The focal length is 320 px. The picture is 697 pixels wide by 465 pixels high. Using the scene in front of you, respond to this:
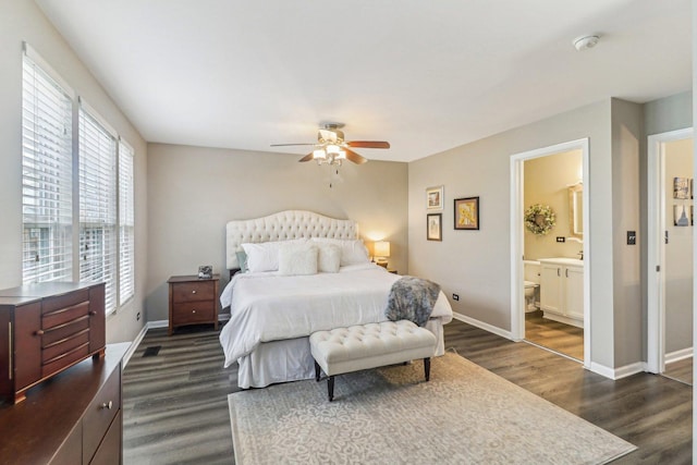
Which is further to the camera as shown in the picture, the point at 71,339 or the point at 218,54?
the point at 218,54

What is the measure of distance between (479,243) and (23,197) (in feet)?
14.7

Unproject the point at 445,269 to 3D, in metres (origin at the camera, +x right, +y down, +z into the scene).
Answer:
(1.55, 0.59, 5.12)

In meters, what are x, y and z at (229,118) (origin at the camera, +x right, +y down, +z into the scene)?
(-1.31, -1.26, 3.55)

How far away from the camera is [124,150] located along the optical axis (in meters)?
3.49

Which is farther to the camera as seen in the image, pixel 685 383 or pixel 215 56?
pixel 685 383

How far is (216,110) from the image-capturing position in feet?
10.9

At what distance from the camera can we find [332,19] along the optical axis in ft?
6.14

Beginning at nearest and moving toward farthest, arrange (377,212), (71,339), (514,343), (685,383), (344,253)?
(71,339)
(685,383)
(514,343)
(344,253)
(377,212)

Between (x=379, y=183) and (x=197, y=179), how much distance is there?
2.99 m

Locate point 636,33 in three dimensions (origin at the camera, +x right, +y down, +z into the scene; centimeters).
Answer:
(179, -124, 200)

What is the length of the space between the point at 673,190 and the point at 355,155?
3394 mm

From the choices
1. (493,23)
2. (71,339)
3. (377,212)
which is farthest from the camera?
(377,212)

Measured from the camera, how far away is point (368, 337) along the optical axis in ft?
9.00

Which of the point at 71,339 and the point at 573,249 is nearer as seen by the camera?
the point at 71,339

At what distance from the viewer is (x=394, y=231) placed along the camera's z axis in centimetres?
596

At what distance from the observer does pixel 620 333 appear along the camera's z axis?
301 cm

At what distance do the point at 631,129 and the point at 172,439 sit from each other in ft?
15.2

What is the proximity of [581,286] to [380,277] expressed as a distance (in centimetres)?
281

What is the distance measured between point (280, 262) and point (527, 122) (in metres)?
3.41

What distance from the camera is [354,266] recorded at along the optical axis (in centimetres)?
463

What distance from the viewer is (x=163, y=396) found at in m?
2.65

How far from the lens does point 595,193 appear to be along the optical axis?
3096mm
